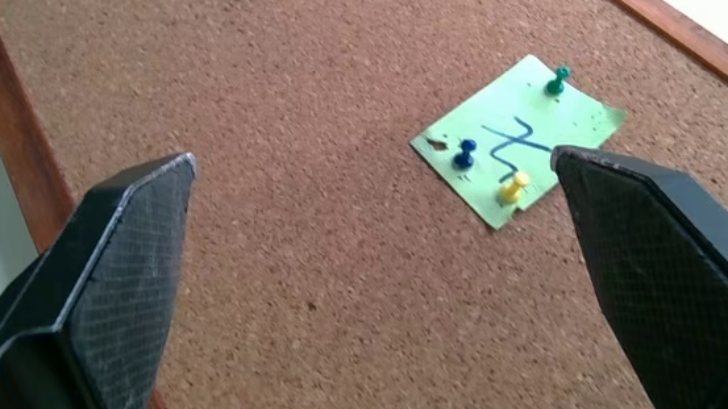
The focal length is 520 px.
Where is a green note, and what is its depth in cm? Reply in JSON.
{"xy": [515, 121], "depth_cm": 21.8}
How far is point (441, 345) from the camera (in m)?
0.171
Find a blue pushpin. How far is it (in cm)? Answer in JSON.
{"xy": [462, 161], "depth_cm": 20.6}
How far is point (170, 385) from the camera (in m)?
0.166
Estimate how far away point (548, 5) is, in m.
0.255
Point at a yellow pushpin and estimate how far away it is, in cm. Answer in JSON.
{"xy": [510, 193], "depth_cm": 19.9}
